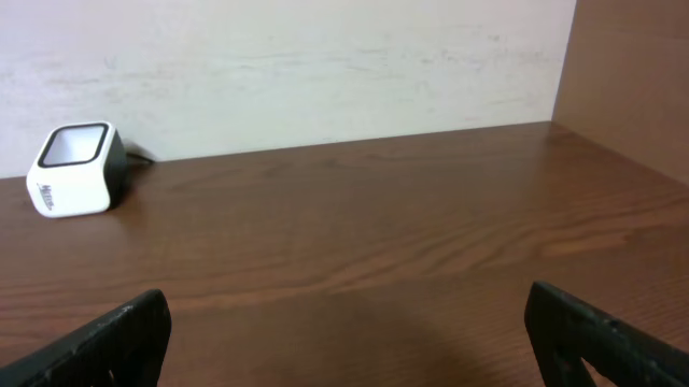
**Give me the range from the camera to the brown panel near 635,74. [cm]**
50.7

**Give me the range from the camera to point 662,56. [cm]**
47.0

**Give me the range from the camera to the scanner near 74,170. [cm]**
42.6

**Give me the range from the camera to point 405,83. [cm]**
59.4

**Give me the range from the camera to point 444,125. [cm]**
64.6

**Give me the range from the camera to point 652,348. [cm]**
6.1

